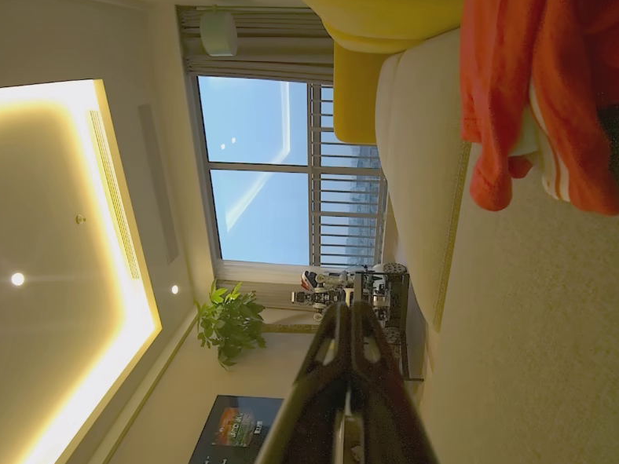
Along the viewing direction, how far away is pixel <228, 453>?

It's 2.79 m away.

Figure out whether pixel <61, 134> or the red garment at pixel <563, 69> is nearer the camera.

The closer one is the red garment at pixel <563, 69>.

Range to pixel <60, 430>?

Roughly 2.75 m.

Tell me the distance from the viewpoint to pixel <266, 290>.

Around 4.68 m.

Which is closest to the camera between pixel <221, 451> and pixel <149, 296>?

Should be pixel <221, 451>.

